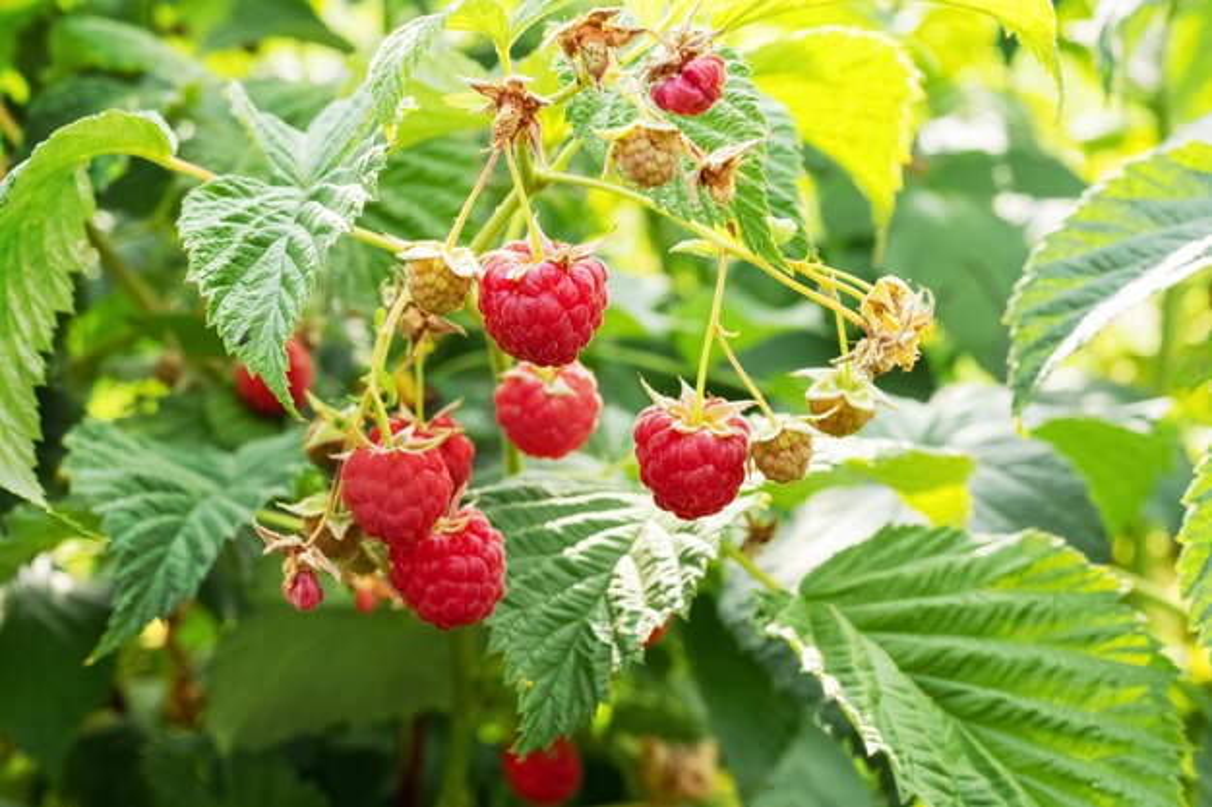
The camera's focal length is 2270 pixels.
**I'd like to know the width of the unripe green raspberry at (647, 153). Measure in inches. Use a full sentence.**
The true width of the unripe green raspberry at (647, 153) is 0.4 inches.

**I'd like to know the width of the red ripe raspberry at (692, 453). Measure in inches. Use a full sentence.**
The true width of the red ripe raspberry at (692, 453) is 0.7 inches.

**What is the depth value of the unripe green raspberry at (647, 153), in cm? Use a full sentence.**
From the lens, the unripe green raspberry at (647, 153) is about 35.8 centimeters away.

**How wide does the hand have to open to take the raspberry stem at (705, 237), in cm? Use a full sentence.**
The real-world width of the raspberry stem at (705, 237) is close to 0.2 centimeters.

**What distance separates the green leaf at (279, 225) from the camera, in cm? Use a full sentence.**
Looking through the camera, the green leaf at (279, 225) is about 37.8 centimeters away.

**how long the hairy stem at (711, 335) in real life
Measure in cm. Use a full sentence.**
A ruler laid along the hairy stem at (711, 335) would read about 2.8 centimeters.

